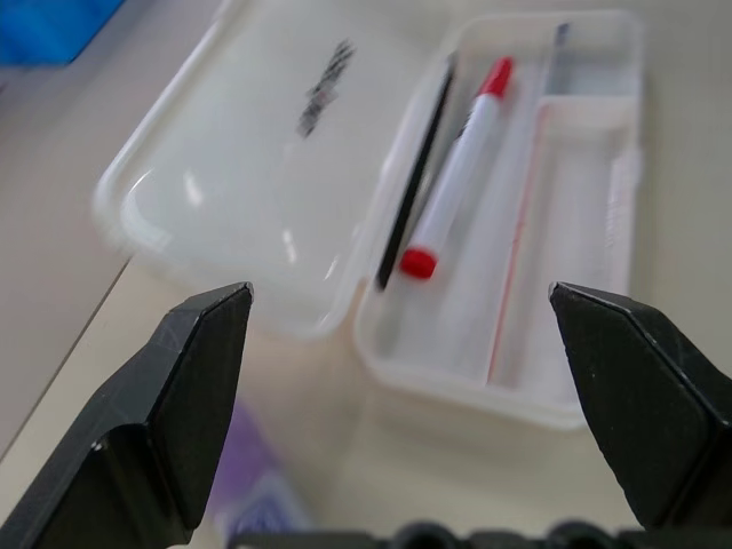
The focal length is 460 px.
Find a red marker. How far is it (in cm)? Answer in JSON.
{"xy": [420, 257], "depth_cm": 17.7}
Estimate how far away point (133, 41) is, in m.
0.346
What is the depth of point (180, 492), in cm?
6.7
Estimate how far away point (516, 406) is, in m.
0.148
